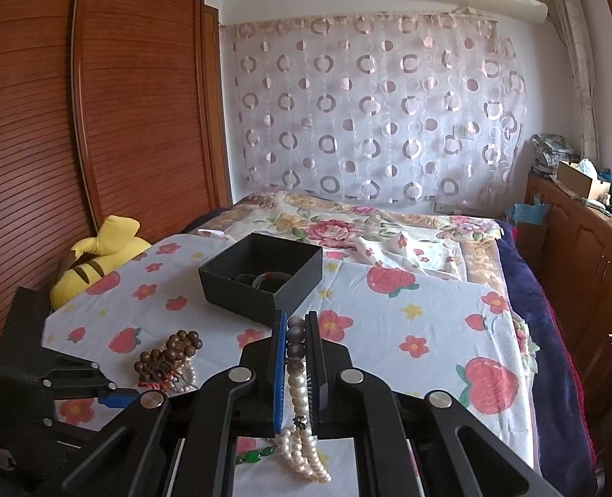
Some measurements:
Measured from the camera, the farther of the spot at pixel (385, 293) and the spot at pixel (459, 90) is the spot at pixel (459, 90).
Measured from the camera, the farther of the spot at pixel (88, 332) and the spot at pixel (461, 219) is the spot at pixel (461, 219).
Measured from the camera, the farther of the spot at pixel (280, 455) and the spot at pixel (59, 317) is the spot at pixel (59, 317).
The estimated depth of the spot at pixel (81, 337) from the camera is 12.1 inches.
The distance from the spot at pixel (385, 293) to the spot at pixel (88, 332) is 17.8 inches.
